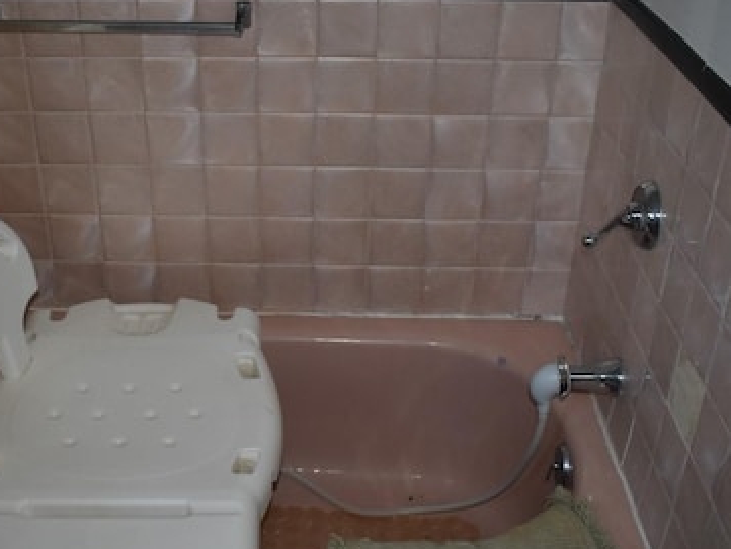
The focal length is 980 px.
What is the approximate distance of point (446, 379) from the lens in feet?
6.02

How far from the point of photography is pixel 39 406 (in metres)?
1.45

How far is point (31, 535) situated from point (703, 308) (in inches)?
34.7

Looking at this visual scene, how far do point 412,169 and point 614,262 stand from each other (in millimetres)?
371

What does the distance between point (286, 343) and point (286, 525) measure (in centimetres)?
34

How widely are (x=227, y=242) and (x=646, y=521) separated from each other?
2.74 ft

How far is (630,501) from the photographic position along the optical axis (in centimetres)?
146

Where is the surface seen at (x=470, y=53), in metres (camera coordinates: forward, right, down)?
(1.62, 0.17, -0.35)

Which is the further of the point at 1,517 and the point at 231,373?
the point at 231,373

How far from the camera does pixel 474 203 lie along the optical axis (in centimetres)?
175

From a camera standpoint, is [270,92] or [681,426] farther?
[270,92]

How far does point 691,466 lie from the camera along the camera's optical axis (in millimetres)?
1245

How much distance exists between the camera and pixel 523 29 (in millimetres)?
1605

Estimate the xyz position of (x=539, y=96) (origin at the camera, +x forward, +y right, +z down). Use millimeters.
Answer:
(1662, 283, -292)

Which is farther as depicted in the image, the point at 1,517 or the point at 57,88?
the point at 57,88

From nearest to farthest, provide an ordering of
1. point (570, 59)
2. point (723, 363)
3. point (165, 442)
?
1. point (723, 363)
2. point (165, 442)
3. point (570, 59)

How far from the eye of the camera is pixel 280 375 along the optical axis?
6.05 ft

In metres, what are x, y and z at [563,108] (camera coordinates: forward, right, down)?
(1.68, 0.32, -0.27)

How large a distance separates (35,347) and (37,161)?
33 centimetres

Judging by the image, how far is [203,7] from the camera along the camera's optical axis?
156cm

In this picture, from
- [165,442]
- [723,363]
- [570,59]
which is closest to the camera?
[723,363]

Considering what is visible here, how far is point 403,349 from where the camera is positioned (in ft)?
5.95

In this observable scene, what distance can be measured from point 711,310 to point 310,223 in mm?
760
